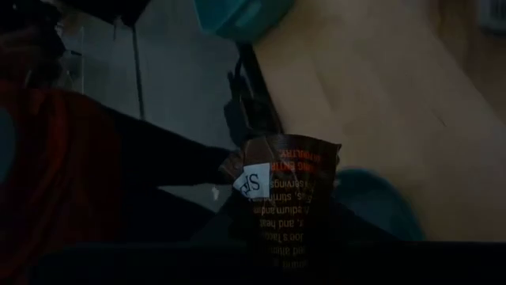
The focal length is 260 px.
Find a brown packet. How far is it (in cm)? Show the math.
Position in the image: (280, 170)
Edge pixels: (267, 265), (283, 134)
Size in pixels = sqrt((283 - 267)^2 + (265 - 134)^2) = 132 px
True size ≈ 4.1 cm
Distance from the camera = focal length * true size / size in pixels = 260 * 4.1 / 132 = 8.1 cm
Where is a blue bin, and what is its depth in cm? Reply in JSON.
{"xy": [238, 20], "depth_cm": 26.4}
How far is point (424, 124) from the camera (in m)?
0.18
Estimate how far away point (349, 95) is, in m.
0.22
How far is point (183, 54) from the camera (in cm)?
187.1
